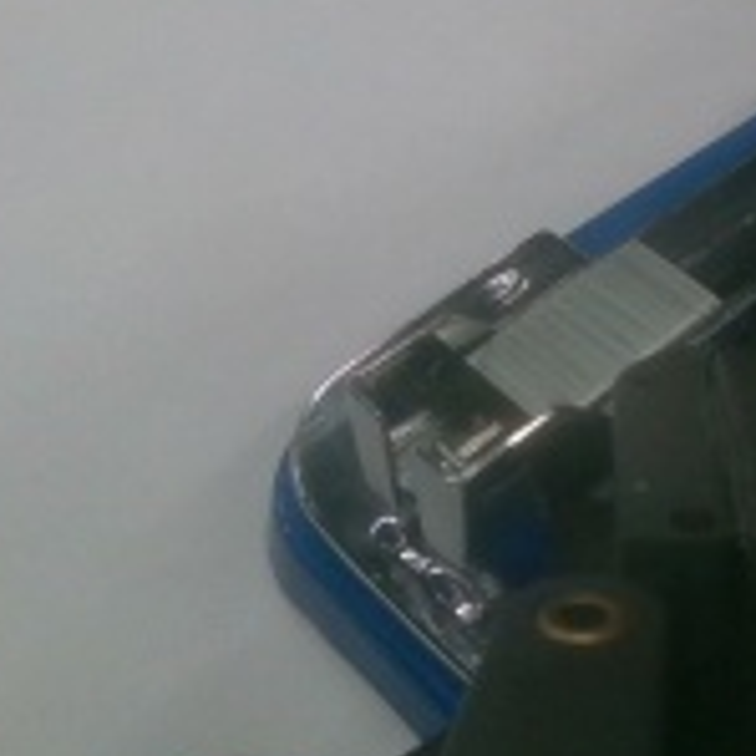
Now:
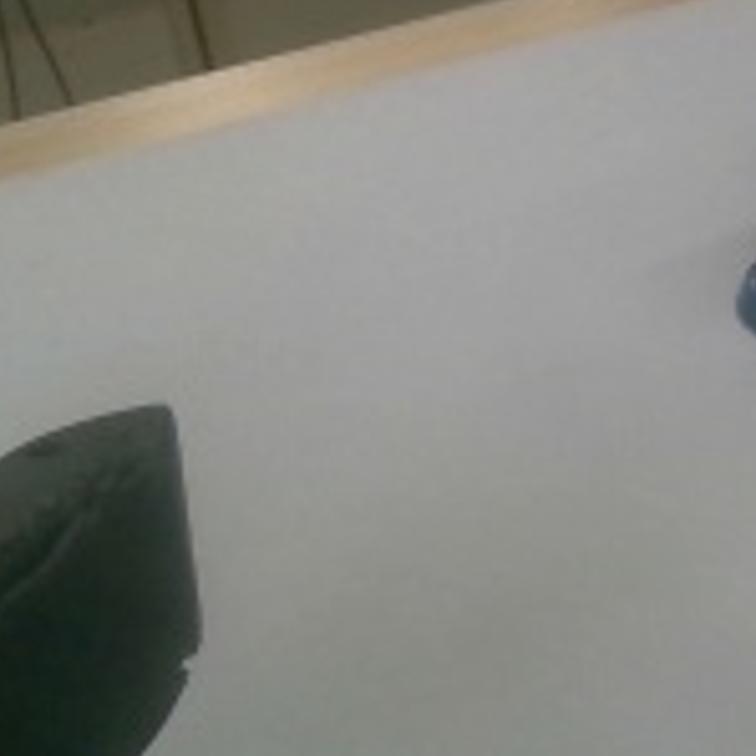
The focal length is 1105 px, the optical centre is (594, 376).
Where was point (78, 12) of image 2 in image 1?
out of view
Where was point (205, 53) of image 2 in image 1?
out of view
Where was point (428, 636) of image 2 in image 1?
out of view
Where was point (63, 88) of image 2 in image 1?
out of view
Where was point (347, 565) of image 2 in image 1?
out of view
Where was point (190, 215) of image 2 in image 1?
out of view
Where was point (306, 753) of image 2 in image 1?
out of view
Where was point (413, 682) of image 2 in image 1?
out of view
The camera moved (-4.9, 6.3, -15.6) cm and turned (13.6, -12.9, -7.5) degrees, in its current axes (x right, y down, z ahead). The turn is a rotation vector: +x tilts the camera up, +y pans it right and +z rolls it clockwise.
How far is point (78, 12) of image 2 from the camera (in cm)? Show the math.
Same point in image 1: out of view, so can't triangulate
Estimated depth ≈ 132.2 cm
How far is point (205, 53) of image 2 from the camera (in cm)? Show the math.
Same point in image 1: out of view, so can't triangulate
Estimated depth ≈ 144.3 cm
